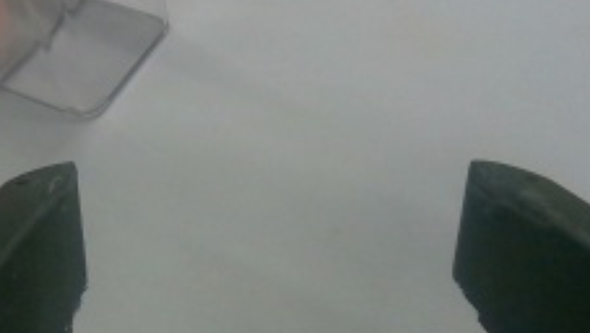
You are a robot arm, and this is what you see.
Q1. Tell me the distance between the camera and point (583, 11). No need to be exact.
A1. 240 mm

Q2. Determine whether the holder at (71, 58) is located at a distance greater than 100 mm from the camera.
A2. yes

Q3. I need to know which is nearer the camera, point (406, 45) or point (536, 219).
A3. point (536, 219)

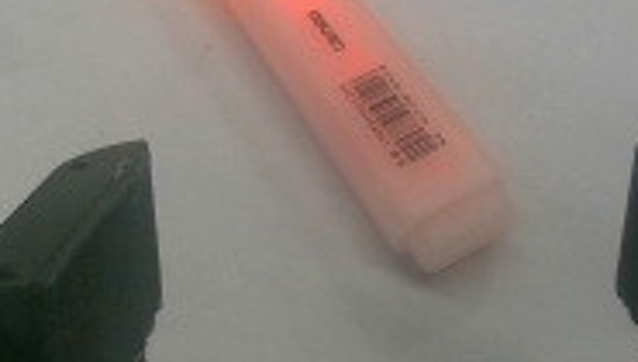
Q4. Tell me the distance between the camera and the orange highlighter at (332, 49). No need to be exact.
A4. 154 mm

Q5. Determine whether point (274, 280) is located at a distance greater than 200 mm from the camera.
A5. no

Q6. I need to know which is nearer the camera, point (243, 84) or point (363, 98).
A6. point (363, 98)

